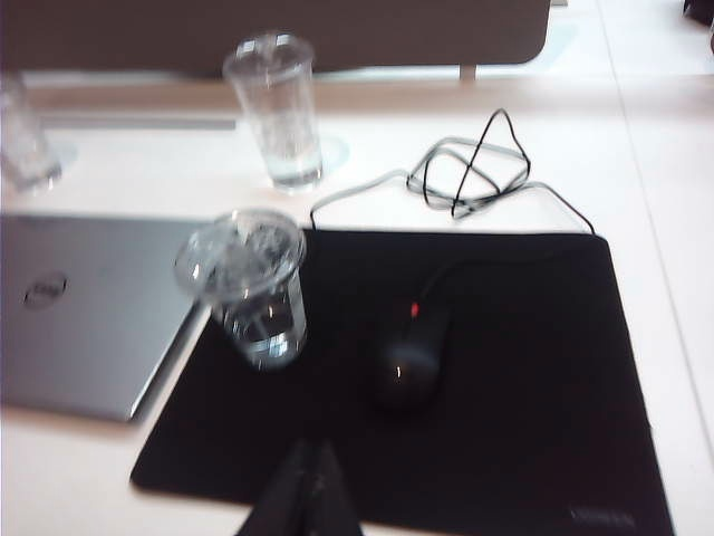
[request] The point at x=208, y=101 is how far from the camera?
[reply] 31.5 in
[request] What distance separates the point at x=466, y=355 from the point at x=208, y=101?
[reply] 24.0 in
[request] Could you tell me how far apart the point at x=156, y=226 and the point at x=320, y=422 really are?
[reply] 12.1 in
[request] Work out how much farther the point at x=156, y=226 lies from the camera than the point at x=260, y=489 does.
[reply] 8.1 in
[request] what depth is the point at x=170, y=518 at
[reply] 13.7 in
